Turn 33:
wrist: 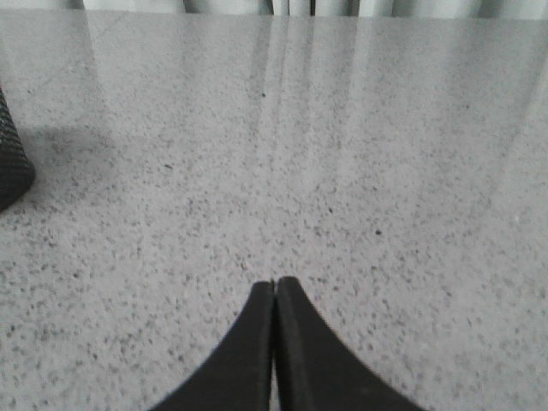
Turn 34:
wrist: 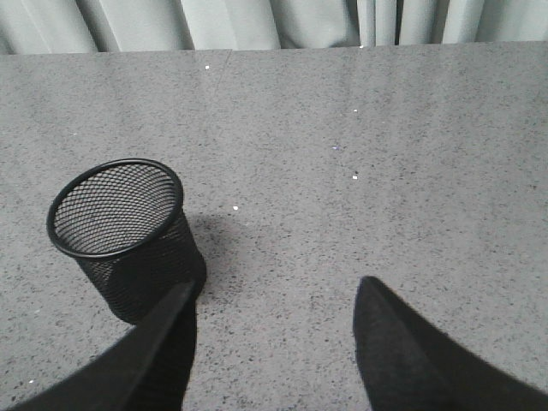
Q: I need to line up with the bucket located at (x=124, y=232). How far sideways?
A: 12.4 centimetres to the left
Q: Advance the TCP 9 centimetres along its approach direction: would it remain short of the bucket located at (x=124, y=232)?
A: yes
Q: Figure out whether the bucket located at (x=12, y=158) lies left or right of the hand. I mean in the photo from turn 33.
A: left
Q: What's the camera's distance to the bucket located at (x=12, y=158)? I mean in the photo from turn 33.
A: approximately 22.0 centimetres
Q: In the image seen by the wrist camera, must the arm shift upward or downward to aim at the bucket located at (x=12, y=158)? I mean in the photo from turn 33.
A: up
